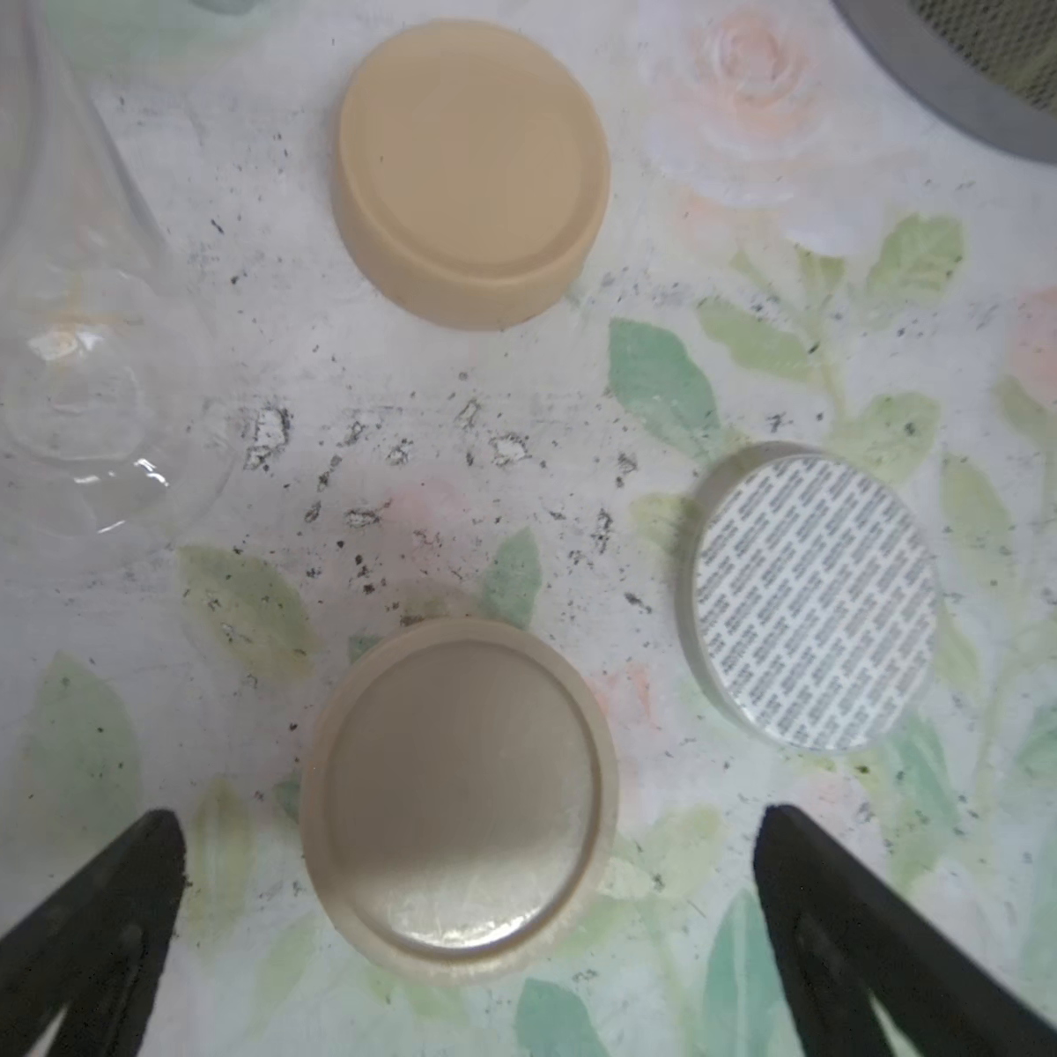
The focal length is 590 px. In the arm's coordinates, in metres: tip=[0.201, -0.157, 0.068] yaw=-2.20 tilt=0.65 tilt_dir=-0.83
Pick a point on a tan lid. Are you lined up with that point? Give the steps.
Tan lid: pixel (457, 795)
Going straight down, the gripper lands at: (450, 771)
Gap right in the image ~ 0.001 m
Gap up in the image ~ -0.005 m
Image right, in the arm's axes = (cos(yaw), sin(yaw)) = (cos(-2.20), sin(-2.20)) = (-0.589, -0.808)
Image up, in the arm's axes = (-sin(yaw), cos(yaw)) = (0.808, -0.589)
Move = gap right * image right + gap up * image up = 0.001 * (-0.589, -0.808) + (-0.005) * (0.808, -0.589) = (-0.005, 0.002) m
Target = tip + move = (0.201, -0.157) + (-0.005, 0.002) = (0.196, -0.155) m
Distance to move = sqrt((-0.005)**2 + 0.002**2) = 0.005 m
Lined up (within 0.02 m)? 0.005 < 0.02, so yes
